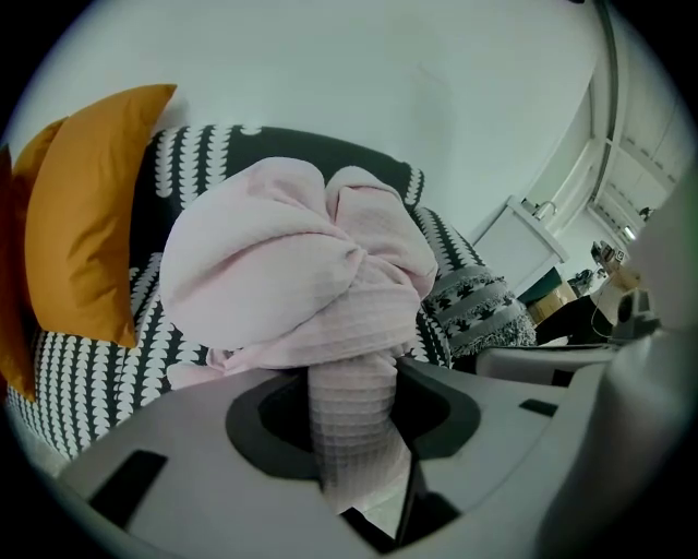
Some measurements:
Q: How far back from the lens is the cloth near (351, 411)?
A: 6.3cm
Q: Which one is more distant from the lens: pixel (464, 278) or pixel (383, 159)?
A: pixel (383, 159)
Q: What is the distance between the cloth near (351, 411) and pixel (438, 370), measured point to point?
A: 4.5cm
